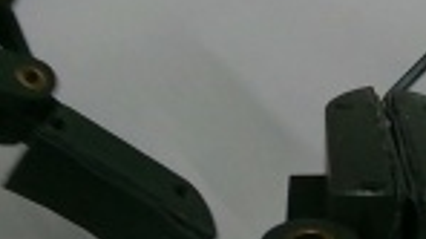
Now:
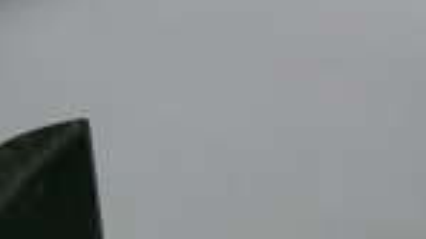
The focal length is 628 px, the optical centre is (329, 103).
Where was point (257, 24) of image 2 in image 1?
out of view
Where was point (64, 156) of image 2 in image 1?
on the gripper
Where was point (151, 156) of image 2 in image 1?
out of view
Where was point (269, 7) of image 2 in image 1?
out of view
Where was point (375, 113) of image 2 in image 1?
out of view
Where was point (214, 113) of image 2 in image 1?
out of view
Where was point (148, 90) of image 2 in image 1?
out of view
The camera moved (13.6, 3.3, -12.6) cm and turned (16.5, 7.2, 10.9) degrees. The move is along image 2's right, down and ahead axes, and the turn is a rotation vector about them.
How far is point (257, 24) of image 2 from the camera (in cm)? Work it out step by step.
In image 1: out of view, so can't triangulate
Depth by eye ≈ 39.4 cm
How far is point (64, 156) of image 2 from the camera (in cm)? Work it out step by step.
In image 1: it moves with the camera, so can't triangulate
Depth by eye ≈ 8.1 cm
